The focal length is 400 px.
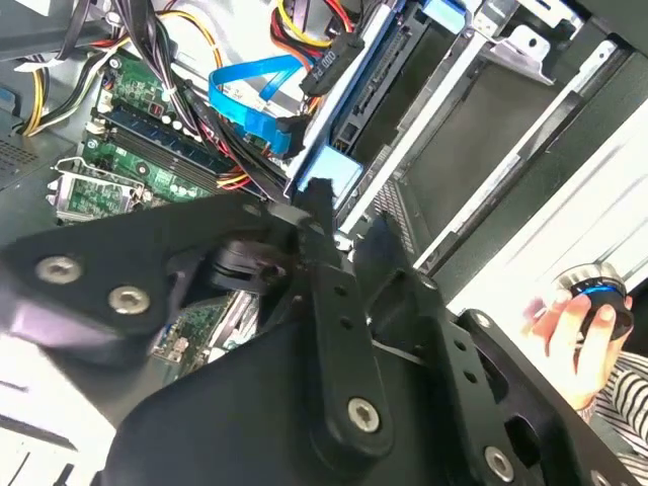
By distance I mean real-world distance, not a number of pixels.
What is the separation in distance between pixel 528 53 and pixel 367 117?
7.0 centimetres

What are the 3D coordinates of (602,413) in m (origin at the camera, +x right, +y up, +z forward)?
(0.507, -0.311, 0.716)

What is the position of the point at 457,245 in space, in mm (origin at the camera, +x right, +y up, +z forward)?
(65, -2, 194)

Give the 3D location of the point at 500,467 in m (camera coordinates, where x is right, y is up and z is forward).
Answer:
(0.029, -0.037, 0.064)

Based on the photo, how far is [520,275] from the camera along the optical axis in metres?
0.414

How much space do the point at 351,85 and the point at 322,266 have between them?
119 mm

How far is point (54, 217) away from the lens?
1.211ft

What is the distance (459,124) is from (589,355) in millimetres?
256

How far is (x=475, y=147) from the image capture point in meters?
0.250

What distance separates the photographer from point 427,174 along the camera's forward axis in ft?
1.009

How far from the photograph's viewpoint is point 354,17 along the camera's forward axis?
27.0cm

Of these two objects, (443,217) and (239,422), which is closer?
(239,422)

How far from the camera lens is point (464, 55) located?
167 mm

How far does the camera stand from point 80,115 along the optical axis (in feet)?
1.086

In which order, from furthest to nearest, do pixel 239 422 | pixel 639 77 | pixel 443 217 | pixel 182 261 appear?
pixel 443 217
pixel 639 77
pixel 182 261
pixel 239 422

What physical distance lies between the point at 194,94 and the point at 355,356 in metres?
0.239

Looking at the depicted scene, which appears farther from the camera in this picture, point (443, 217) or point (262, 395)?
point (443, 217)

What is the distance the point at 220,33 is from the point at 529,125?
23.1 centimetres

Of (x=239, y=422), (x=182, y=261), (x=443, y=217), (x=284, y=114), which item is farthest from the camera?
(x=284, y=114)

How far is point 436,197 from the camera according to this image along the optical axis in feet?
0.895

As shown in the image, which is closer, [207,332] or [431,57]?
[431,57]

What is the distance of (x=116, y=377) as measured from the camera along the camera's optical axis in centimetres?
6.4

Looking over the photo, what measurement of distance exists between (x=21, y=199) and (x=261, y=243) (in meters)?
0.284
